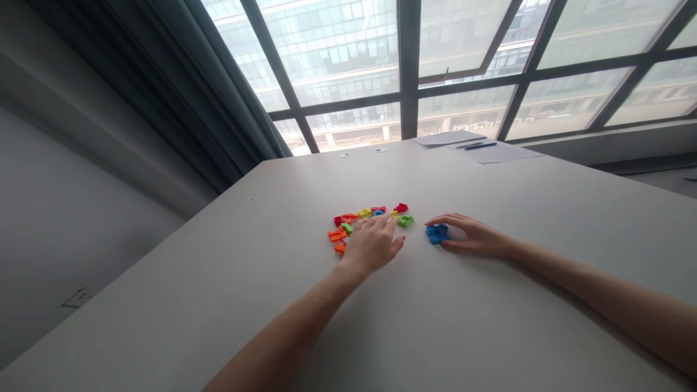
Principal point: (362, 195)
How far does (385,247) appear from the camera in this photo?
11.09 inches

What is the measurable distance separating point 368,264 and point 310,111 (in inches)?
52.63

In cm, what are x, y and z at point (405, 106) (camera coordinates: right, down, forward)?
(30.2, -83.5, 120.3)

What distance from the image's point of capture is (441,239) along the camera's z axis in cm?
32.3

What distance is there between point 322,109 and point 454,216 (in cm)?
132.5

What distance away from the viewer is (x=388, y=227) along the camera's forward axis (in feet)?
1.026

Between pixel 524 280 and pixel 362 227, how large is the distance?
262 mm

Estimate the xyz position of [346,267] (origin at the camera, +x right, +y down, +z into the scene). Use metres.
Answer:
(-0.023, 0.135, 0.242)

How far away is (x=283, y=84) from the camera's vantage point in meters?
1.070

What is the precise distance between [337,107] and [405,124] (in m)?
0.520

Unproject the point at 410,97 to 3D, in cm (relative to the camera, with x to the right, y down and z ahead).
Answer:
(32.3, -87.8, 114.7)

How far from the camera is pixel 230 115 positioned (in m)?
1.022

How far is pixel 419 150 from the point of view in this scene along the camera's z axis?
0.794 metres

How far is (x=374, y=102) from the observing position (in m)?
1.226

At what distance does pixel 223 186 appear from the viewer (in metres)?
1.319

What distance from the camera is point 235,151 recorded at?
46.04 inches
